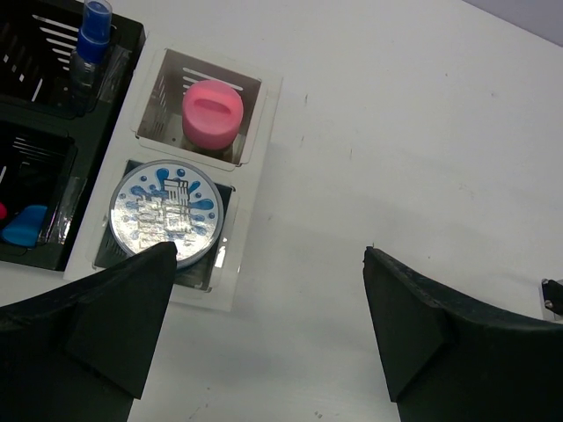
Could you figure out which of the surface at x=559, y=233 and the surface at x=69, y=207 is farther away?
The surface at x=559, y=233
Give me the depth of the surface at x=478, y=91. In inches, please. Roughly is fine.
About 20 inches
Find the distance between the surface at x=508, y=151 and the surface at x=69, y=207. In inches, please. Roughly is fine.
About 22 inches
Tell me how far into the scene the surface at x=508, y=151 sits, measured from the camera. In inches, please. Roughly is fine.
About 19 inches
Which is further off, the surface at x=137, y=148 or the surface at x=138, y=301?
The surface at x=137, y=148
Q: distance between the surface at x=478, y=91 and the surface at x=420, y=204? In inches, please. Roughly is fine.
About 8 inches
